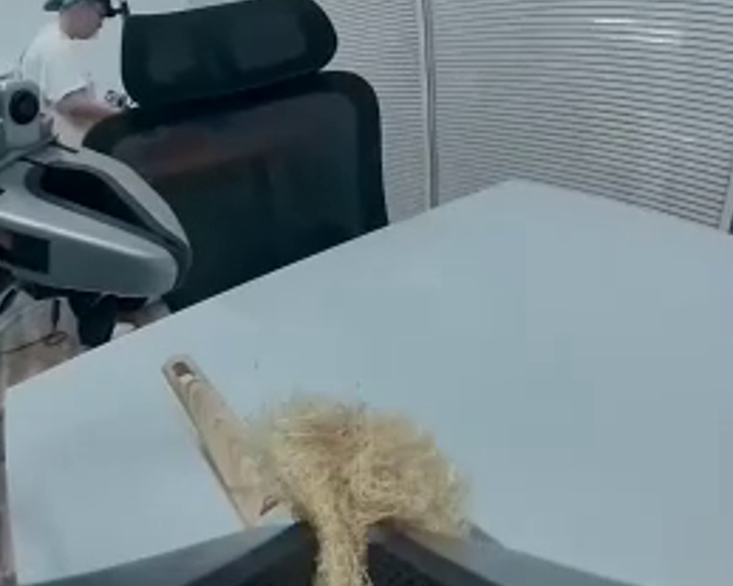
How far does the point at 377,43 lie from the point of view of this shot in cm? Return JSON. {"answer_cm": 156.3}
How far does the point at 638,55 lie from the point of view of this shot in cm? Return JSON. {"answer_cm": 94.2}
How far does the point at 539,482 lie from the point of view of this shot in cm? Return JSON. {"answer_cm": 26.8}
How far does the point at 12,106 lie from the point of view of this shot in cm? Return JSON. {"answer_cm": 15.9}
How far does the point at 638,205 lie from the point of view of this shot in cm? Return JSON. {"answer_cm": 110.4}
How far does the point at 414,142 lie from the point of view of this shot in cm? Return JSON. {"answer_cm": 163.6}
